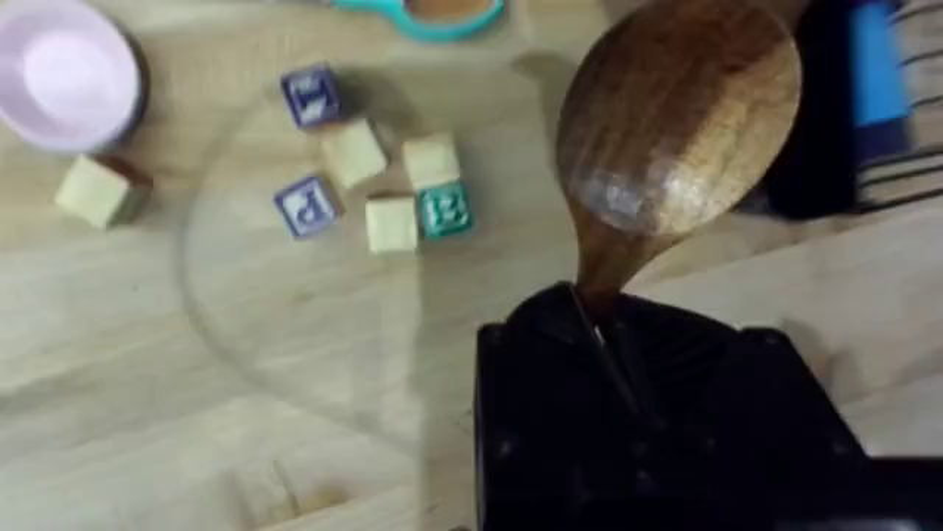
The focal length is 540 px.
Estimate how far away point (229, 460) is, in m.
0.36
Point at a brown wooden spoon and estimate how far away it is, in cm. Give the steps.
Position in the image: (682, 102)
Endpoints: (590, 50), (723, 212)
Apparent size = √((723 - 590)² + (212 - 50)²) = 210 px
Physical size ≈ 6.8 cm
Distance from the camera = focal length · physical size / apparent size = 540 · 6.8 / 210 = 17.5 cm
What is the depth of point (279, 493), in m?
0.37
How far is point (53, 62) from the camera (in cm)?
30.7
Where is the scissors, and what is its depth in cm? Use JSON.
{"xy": [428, 30], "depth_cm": 33.0}
